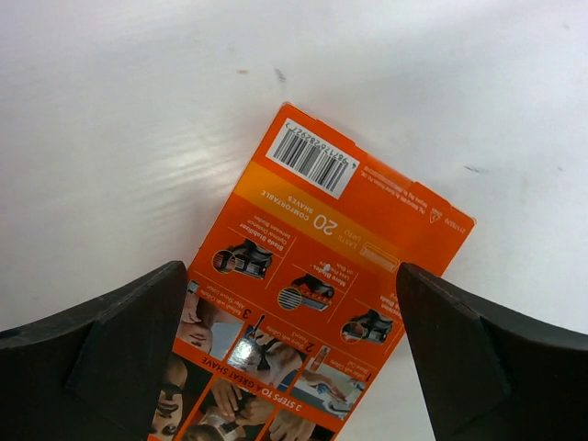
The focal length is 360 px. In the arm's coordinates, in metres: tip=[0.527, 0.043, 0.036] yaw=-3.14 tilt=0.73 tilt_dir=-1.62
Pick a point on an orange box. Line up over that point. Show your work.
Orange box: pixel (290, 328)
Where the gripper would land: (284, 262)
Offset right in the image ≈ 0.003 m
Offset up in the image ≈ -0.029 m
Image right, in the arm's axes = (cos(yaw), sin(yaw)) = (cos(-3.14), sin(-3.14)) = (-1.000, -0.002)
Image up, in the arm's axes = (-sin(yaw), cos(yaw)) = (0.002, -1.000)
Move = offset right × image right + offset up × image up = 0.003 × (-1.000, -0.002) + (-0.029) × (0.002, -1.000) = (-0.003, 0.029) m
New position = tip + move = (0.527, 0.043) + (-0.003, 0.029) = (0.524, 0.072) m
Length of the move = √((-0.003)² + 0.029²) = 0.029 m
Lined up already (within 0.02 m)? 0.029 ≥ 0.02, so no
